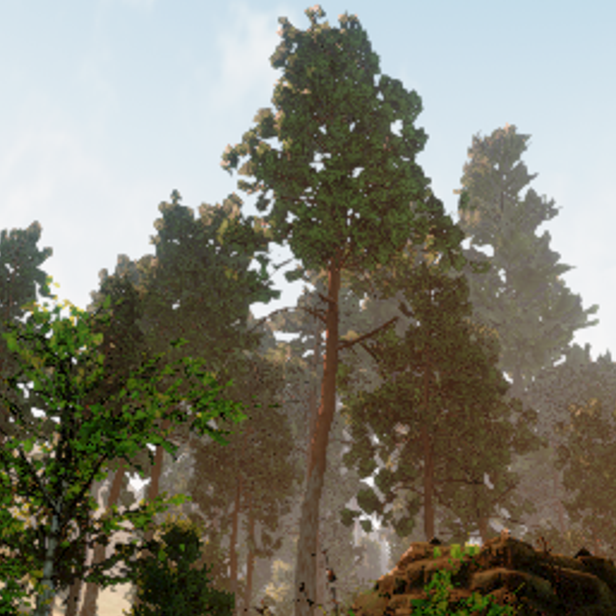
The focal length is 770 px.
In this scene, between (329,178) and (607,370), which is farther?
(607,370)

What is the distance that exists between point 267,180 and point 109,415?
135ft

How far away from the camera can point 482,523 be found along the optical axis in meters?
60.8

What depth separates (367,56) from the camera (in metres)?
65.0

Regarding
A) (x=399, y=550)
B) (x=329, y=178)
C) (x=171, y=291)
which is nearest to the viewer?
(x=329, y=178)

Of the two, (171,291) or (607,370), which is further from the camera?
(607,370)

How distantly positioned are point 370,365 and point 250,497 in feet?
71.6

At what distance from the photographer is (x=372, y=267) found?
2274 inches

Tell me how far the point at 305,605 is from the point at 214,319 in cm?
2252

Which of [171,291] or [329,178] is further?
[171,291]

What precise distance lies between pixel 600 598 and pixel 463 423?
39339 millimetres

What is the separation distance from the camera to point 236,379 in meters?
63.5

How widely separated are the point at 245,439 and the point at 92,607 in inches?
695

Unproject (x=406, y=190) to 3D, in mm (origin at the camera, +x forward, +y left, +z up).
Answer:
(55145, -6310, 8384)

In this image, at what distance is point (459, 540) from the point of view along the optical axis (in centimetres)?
5815

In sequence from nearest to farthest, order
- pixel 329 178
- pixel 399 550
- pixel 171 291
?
pixel 329 178
pixel 171 291
pixel 399 550

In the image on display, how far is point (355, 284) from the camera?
224 feet

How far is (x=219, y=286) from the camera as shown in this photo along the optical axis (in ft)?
211

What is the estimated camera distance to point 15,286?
62.1 m

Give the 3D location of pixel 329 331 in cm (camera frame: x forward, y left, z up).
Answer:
(6113, -112, -156)

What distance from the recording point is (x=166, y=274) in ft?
214

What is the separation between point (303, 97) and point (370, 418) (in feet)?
83.2

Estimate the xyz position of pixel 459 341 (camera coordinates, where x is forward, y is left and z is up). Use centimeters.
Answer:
(5892, -1006, -202)
